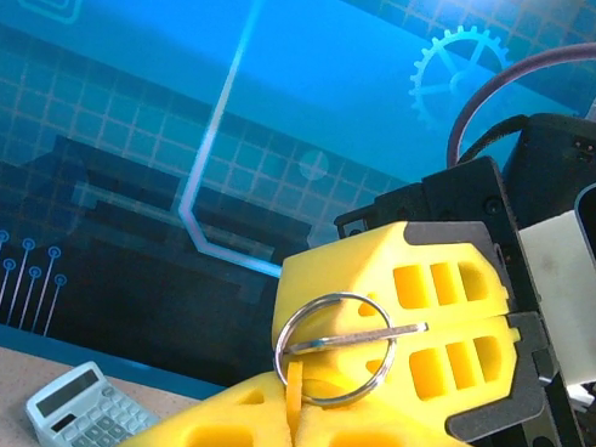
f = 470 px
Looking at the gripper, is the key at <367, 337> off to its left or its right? Going by the photo, right.
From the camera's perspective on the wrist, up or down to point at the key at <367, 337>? It's up.
